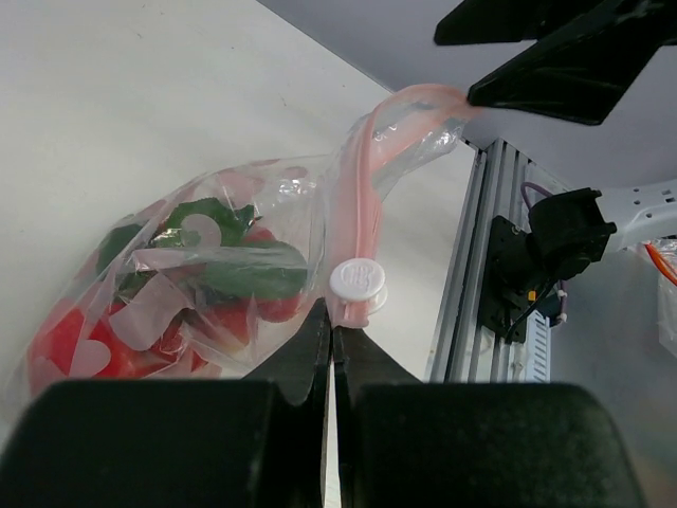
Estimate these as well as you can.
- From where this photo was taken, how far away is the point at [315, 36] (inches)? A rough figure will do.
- 29 in.
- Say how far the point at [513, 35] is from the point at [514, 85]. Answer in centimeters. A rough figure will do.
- 8 cm.
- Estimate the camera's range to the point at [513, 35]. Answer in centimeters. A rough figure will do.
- 28 cm.
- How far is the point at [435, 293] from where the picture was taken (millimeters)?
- 509 mm.
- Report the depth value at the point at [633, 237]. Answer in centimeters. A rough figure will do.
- 44 cm.
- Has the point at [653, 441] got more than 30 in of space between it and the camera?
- No.
